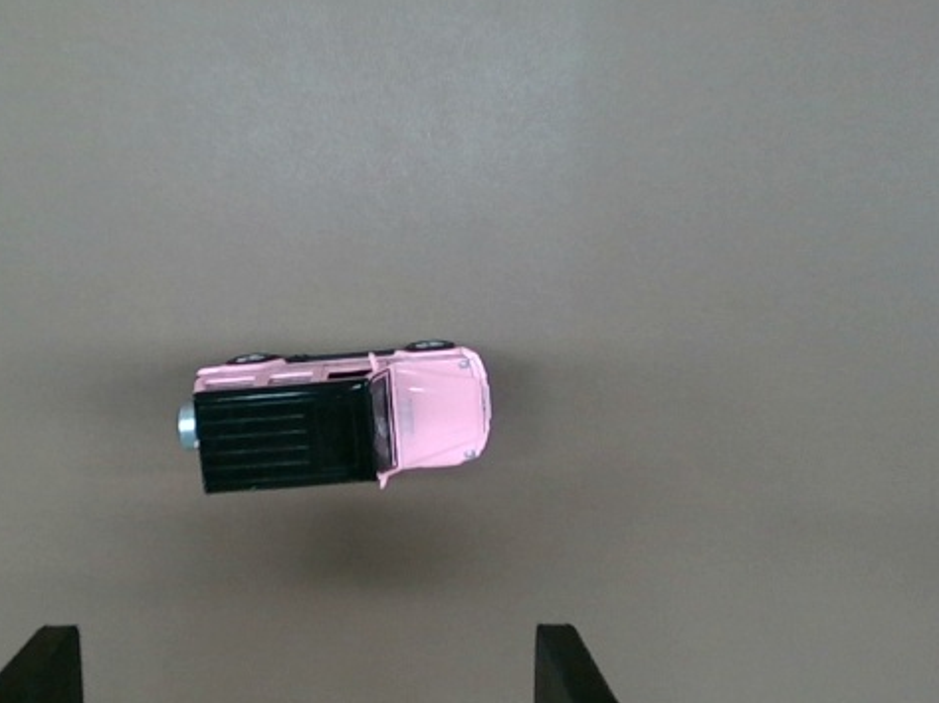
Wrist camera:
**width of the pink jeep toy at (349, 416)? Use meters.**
Around 0.056 m.

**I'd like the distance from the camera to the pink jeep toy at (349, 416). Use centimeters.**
Around 30.8 cm.

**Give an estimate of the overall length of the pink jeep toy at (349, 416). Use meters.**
Around 0.131 m.

